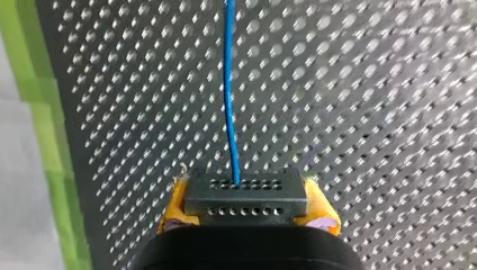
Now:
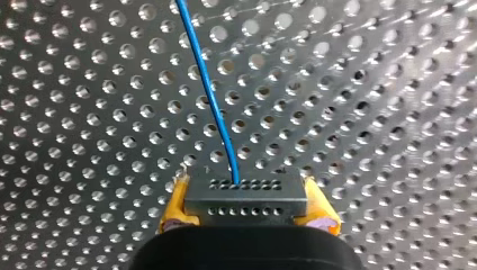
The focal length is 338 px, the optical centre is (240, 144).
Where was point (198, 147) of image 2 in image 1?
hidden
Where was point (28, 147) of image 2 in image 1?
[153, 181]
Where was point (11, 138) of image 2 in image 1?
[144, 173]
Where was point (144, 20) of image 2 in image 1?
[251, 121]
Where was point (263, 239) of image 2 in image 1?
on the gripper
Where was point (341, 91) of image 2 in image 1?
[370, 184]
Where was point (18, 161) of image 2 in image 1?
[144, 187]
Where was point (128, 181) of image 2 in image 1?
hidden
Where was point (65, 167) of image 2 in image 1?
hidden
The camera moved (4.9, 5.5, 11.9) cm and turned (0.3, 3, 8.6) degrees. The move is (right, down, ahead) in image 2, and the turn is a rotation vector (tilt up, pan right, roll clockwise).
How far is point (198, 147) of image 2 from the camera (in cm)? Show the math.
Same point in image 1: hidden, so can't triangulate
Depth ≈ 24.0 cm
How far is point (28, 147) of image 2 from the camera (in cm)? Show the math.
Same point in image 1: (153, 181)
Lens distortion: small
With the camera's turn undone = (153, 181) rotated by (-0.3, -3, -8.6) degrees = (141, 197)
Parallax in x = 141 - 28 = 113 px
Pixels from centre = 141 - 240 = -99 px
Depth = (focal length × move right - pixels from centre × move ahead) / parallax = (338 × 4.9 - (-99) × 11.9) / 113 = (1656.2 - (-1178.1)) / 113 = 2834.3 / 113 = 25.1 cm
